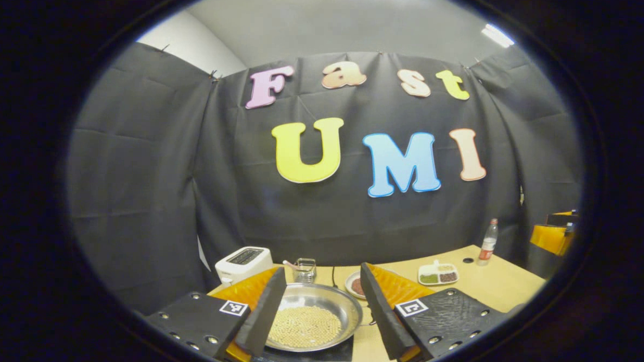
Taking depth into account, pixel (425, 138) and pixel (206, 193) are 119.2cm apart.
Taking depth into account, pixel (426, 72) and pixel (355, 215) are 106.8cm apart.
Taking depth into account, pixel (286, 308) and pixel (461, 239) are 88.0cm apart.
